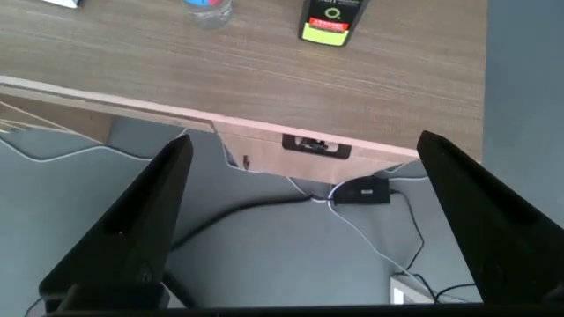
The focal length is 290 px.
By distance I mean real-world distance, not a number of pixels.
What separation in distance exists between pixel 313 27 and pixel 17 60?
1.177 ft

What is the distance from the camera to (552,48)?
1234 millimetres

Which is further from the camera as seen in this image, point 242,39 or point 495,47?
point 495,47

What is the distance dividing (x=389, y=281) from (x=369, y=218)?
0.238 m

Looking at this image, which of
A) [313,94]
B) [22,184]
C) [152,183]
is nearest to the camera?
[152,183]

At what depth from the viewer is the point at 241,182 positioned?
103.8cm

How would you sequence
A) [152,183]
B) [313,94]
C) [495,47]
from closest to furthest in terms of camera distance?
[152,183], [313,94], [495,47]

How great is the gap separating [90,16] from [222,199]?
2.449 feet

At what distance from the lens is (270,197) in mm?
1046

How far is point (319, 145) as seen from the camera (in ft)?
1.394

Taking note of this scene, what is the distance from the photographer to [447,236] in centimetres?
109.0

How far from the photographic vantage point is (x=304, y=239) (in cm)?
104.6

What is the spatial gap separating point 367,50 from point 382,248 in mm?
885

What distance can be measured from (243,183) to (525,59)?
1.302 m

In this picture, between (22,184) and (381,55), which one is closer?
(381,55)

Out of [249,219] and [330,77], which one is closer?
[330,77]

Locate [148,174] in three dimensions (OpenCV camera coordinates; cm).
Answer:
(-4.3, 0.6, 9.3)

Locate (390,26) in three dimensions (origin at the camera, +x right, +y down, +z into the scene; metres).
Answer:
(0.147, -0.176, 0.384)

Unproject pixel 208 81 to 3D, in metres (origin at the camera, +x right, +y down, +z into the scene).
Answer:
(-0.090, -0.094, 0.354)

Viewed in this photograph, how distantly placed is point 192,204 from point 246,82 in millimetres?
761

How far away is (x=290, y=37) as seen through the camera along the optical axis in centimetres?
37.3

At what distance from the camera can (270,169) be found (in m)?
0.905

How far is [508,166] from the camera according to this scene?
1.145m
